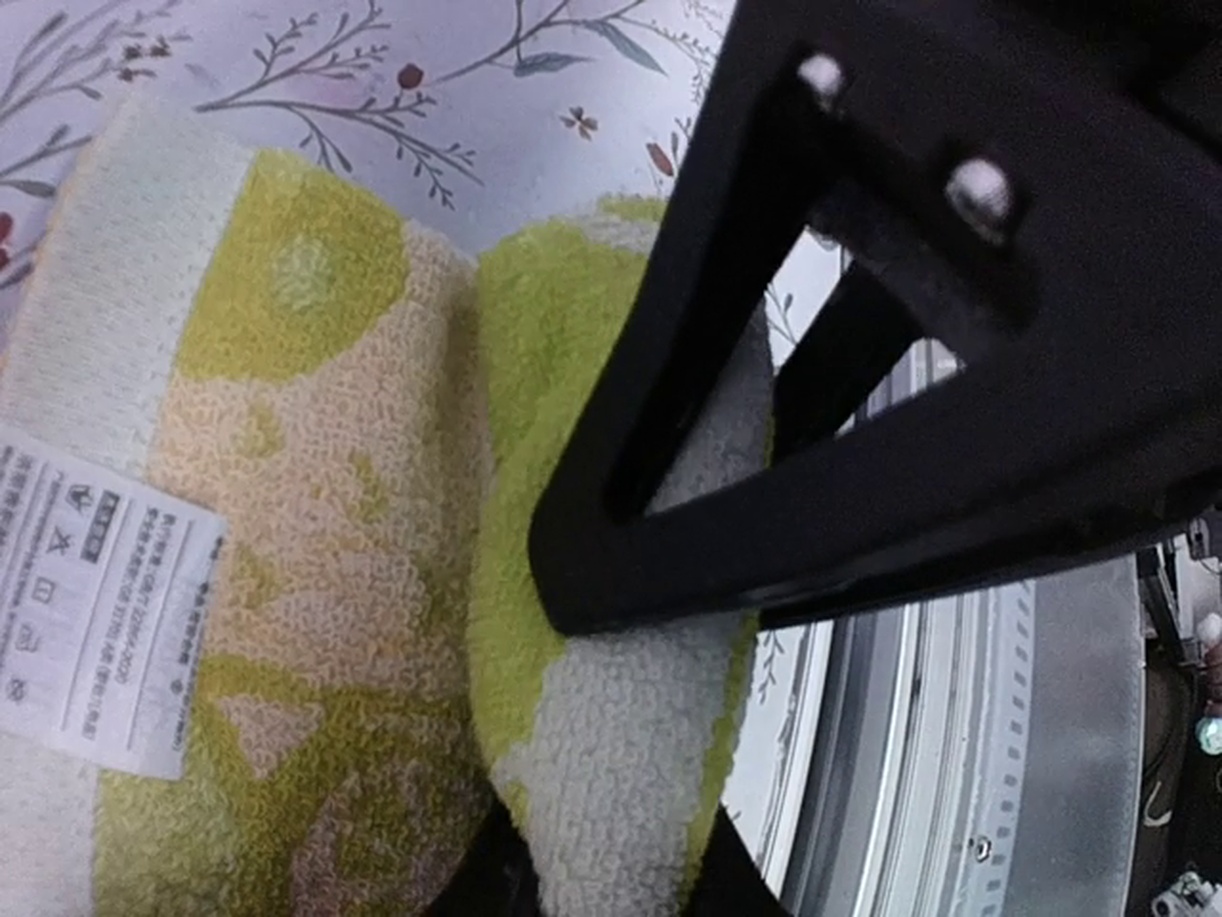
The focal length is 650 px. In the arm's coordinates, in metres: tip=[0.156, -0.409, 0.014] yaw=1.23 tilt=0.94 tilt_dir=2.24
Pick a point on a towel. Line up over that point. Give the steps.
Towel: at (608, 734)
Spot straight below the gripper: (607, 779)
Error right in the image ≈ -0.020 m
Error up in the image ≈ 0.012 m
Image right, in the arm's axes = (cos(yaw), sin(yaw)) = (cos(1.23), sin(1.23)) = (0.334, 0.942)
Image up, in the arm's axes = (-sin(yaw), cos(yaw)) = (-0.942, 0.334)
Move = error right × image right + error up × image up = -0.020 × (0.334, 0.942) + 0.012 × (-0.942, 0.334) = (-0.018, -0.015) m
Target = tip + move = (0.156, -0.409) + (-0.018, -0.015) = (0.138, -0.424) m
Length of the move = √((-0.018)² + (-0.015)²) = 0.023 m
Lined up to begin with (within 0.02 m)? 0.023 ≥ 0.02, so no
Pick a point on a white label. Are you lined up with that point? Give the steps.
White label: at (107, 562)
Spot straight below the gripper: (607, 779)
Error right in the image ≈ -0.072 m
Error up in the image ≈ 0.026 m
Image right, in the arm's axes = (cos(yaw), sin(yaw)) = (cos(1.23), sin(1.23)) = (0.334, 0.942)
Image up, in the arm's axes = (-sin(yaw), cos(yaw)) = (-0.942, 0.334)
Move = error right × image right + error up × image up = -0.072 × (0.334, 0.942) + 0.026 × (-0.942, 0.334) = (-0.049, -0.059) m
Target = tip + move = (0.156, -0.409) + (-0.049, -0.059) = (0.107, -0.468) m
Length of the move = √((-0.049)² + (-0.059)²) = 0.077 m
Lined up (within 0.02 m)? 0.077 ≥ 0.02, so no
